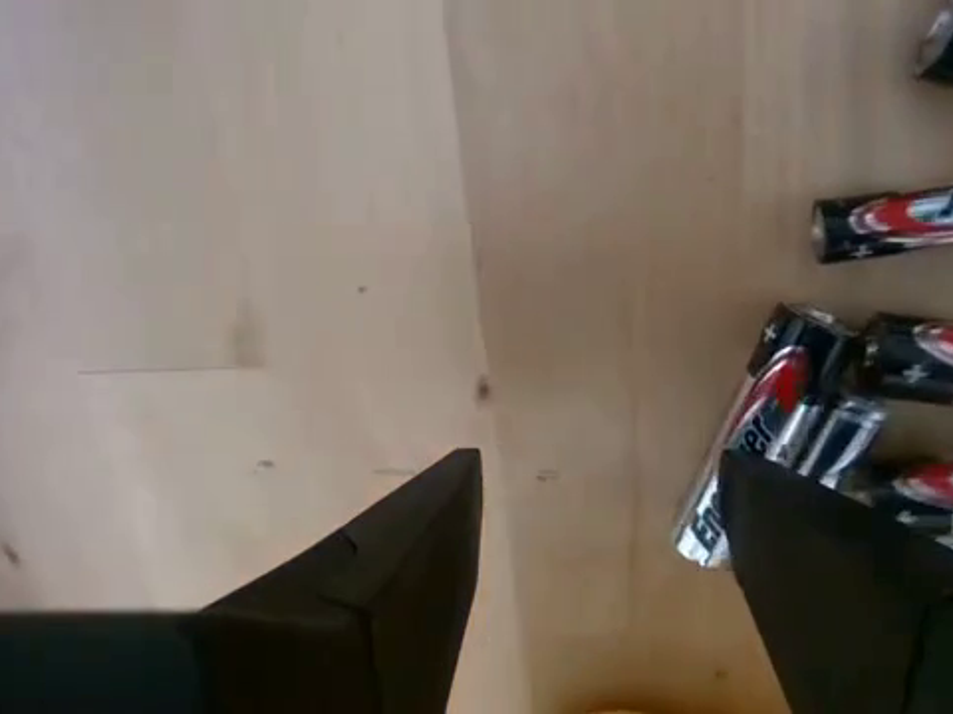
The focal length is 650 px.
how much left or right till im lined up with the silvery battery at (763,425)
25 millimetres right
